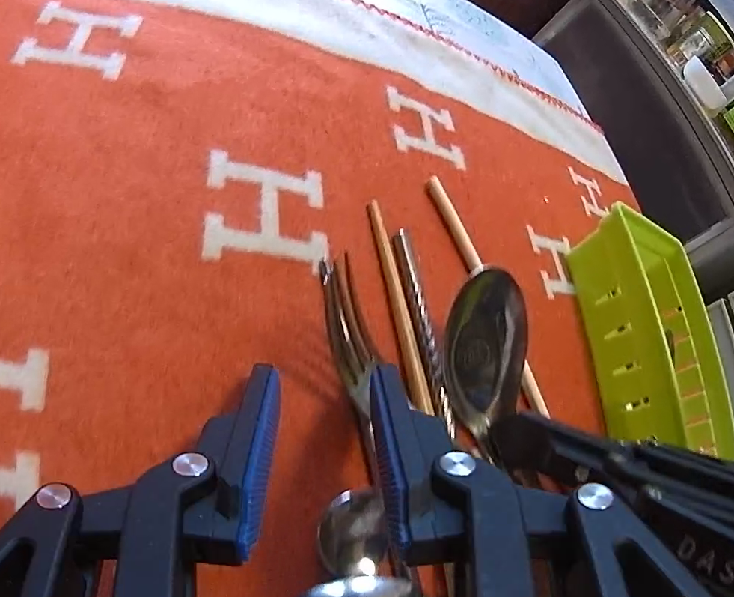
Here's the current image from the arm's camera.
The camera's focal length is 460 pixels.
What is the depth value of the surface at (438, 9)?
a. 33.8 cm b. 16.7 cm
a.
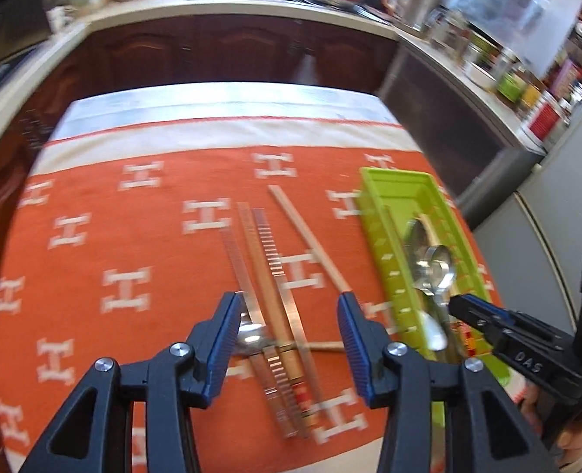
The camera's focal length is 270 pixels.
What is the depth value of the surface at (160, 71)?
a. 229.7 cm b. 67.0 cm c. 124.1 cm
b.
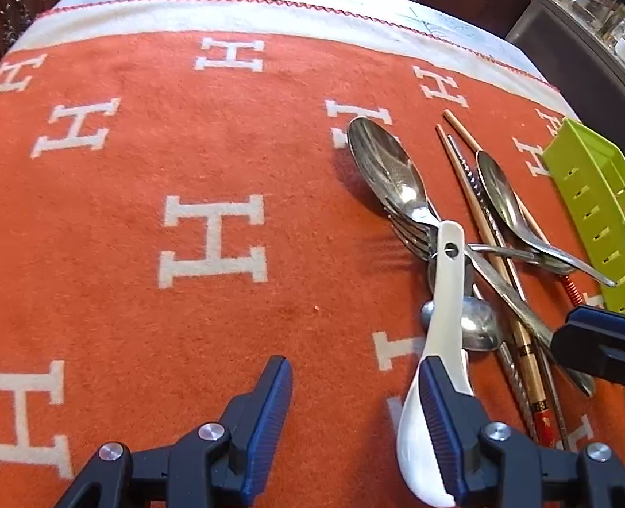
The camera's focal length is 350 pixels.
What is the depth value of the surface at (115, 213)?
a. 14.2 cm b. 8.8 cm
a.
